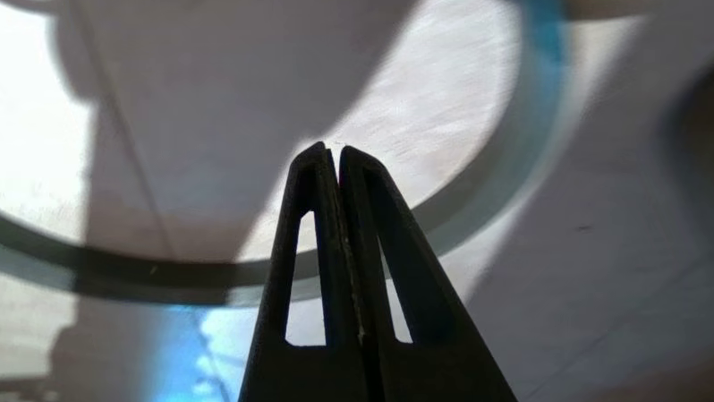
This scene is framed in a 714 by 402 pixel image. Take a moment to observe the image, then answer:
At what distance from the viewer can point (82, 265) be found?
28.3 cm

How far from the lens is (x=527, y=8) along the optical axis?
0.632 ft

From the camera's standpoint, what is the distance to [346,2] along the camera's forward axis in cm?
17.6

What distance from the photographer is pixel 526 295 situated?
1.289 ft

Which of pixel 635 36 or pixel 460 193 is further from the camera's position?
pixel 460 193

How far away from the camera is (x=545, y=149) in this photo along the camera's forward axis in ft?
0.86

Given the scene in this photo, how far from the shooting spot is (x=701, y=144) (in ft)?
0.75

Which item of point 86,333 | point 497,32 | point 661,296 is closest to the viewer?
point 497,32

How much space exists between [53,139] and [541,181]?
0.21m

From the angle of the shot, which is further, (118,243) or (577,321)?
(577,321)

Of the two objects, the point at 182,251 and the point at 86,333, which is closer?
the point at 182,251

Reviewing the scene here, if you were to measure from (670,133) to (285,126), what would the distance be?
0.16 meters

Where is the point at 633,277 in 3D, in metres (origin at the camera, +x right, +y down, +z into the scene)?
(0.175, 0.048, 0.388)

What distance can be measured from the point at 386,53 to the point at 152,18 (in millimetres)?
78

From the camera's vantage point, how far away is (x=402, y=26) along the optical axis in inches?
7.46

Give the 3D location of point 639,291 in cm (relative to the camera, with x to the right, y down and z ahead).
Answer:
(18.8, 6.1, 40.8)

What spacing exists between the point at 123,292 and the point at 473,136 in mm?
197

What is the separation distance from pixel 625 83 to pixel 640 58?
0.53 inches

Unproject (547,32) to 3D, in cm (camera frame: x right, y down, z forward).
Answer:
(6.4, -5.8, 20.3)

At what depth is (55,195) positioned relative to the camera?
0.24 metres

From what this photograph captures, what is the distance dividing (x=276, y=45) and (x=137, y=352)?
0.912 feet

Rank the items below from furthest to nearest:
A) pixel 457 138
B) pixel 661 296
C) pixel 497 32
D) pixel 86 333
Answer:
pixel 661 296, pixel 86 333, pixel 457 138, pixel 497 32

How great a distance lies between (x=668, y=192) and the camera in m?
0.30
